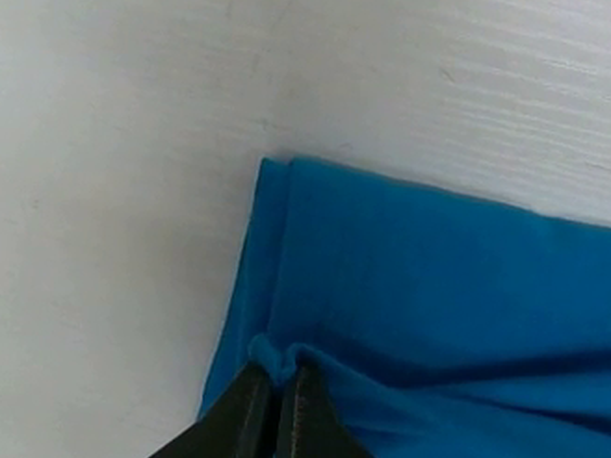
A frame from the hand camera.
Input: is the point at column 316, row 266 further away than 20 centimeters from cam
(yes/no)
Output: No
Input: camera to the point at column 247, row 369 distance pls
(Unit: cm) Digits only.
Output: 13.7
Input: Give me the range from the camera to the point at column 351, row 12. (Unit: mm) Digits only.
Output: 148
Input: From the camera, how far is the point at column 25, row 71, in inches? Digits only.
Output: 6.5
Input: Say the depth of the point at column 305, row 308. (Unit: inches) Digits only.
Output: 7.0
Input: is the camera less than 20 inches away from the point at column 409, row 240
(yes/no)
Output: Yes
